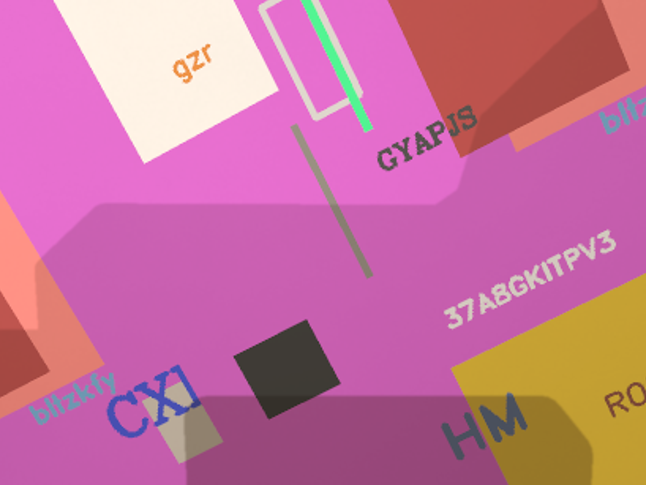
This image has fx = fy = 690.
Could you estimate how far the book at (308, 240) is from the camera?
Maybe 0.131 m.
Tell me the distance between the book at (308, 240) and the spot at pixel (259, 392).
The distance is about 0.032 m.
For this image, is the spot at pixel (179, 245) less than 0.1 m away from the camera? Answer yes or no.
no
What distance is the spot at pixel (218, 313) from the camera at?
That's 0.131 m.
